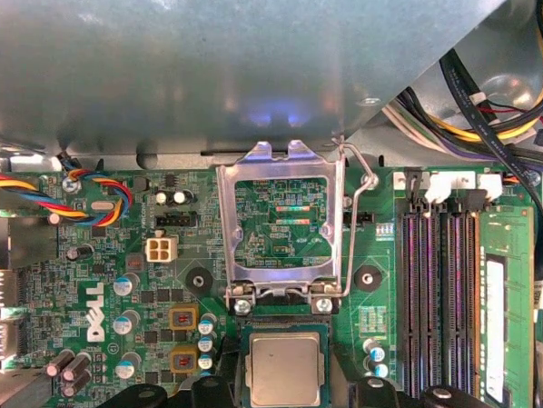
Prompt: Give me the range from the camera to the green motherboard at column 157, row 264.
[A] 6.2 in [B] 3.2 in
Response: A

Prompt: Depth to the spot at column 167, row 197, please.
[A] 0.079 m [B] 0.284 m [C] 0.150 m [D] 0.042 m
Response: C

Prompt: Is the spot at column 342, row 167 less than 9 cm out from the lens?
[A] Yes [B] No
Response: B

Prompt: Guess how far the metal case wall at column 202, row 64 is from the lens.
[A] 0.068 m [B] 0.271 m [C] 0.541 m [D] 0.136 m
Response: A

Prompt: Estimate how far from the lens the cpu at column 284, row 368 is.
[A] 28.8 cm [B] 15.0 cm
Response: B

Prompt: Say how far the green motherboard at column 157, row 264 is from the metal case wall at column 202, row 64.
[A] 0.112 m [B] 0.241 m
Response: A

